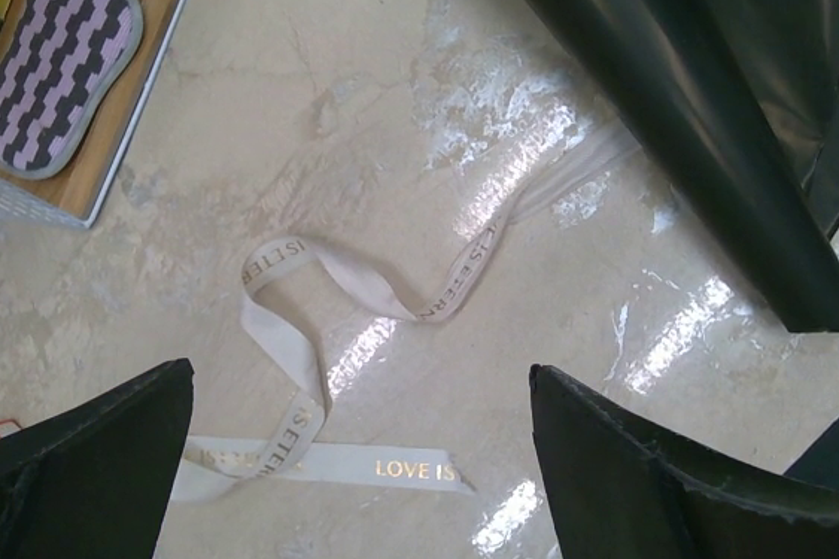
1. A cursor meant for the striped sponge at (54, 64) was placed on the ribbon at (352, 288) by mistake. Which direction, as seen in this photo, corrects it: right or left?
Left
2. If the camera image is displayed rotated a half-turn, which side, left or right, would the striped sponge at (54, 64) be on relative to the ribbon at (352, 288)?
Right
